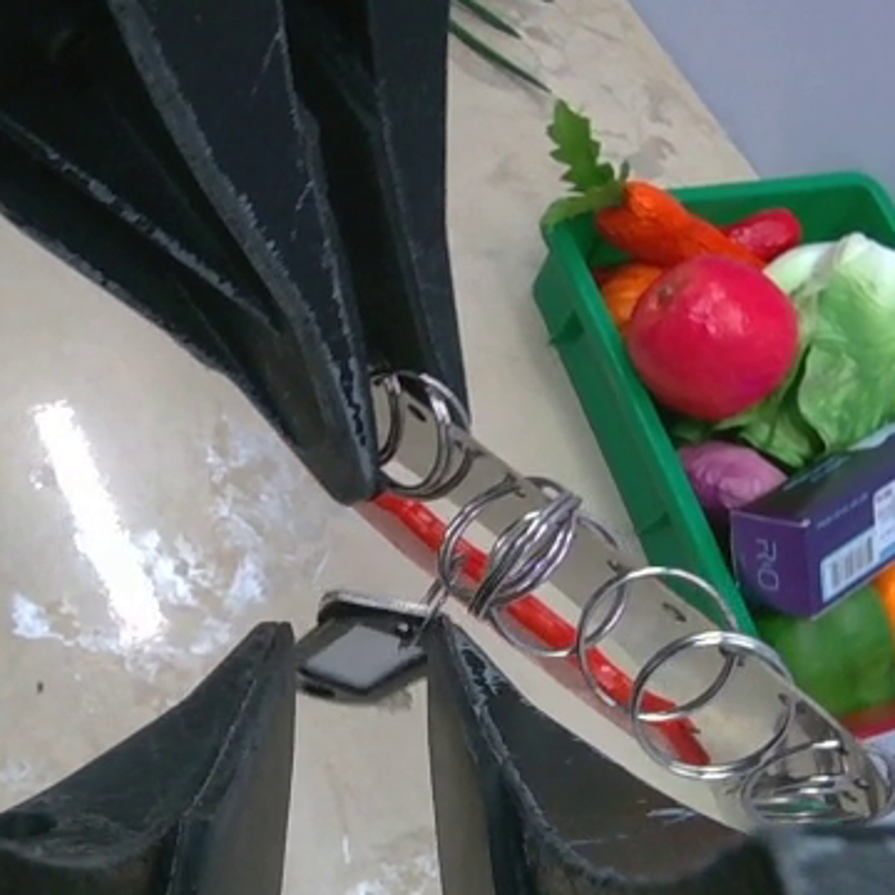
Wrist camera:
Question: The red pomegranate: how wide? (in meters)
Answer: 0.076m

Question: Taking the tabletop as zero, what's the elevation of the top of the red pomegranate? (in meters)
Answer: 0.122m

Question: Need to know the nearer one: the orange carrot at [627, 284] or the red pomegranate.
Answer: the red pomegranate

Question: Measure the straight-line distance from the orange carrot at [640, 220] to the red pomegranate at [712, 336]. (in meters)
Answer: 0.097m

